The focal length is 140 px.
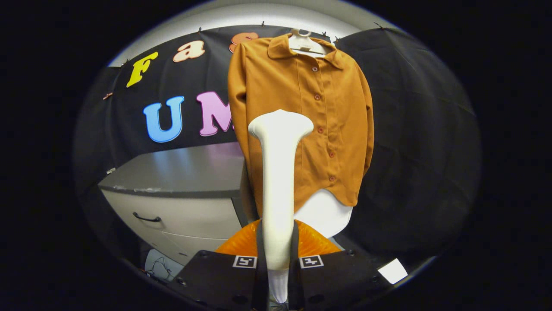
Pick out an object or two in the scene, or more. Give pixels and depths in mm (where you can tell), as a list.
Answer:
- white garment steamer (278, 172): 130 mm
- brown button-up shirt (338, 119): 365 mm
- grey cabinet (181, 172): 259 mm
- dark handle (146, 218)
- white hanger (305, 44)

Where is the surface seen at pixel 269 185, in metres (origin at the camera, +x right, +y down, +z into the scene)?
(-0.009, 0.025, 0.128)

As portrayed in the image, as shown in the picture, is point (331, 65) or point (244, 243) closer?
point (244, 243)

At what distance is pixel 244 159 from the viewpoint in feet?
1.114

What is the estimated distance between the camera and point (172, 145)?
0.708m

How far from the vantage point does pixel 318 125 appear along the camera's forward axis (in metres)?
0.360

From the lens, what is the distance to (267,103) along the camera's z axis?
320mm

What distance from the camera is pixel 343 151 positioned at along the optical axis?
15.55 inches

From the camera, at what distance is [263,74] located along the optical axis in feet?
0.956

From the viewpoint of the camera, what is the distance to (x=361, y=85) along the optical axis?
33.9 centimetres

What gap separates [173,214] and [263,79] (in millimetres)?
414

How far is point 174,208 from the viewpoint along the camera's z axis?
0.204 meters

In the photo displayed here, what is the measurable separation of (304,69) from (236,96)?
0.200 meters

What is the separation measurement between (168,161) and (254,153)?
27.1cm

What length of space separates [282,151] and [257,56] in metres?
0.340

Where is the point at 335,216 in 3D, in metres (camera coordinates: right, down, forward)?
(0.229, 0.257, 0.504)

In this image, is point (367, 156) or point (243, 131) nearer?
point (243, 131)

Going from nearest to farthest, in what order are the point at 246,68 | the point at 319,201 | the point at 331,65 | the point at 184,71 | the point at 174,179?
the point at 174,179 → the point at 246,68 → the point at 331,65 → the point at 319,201 → the point at 184,71
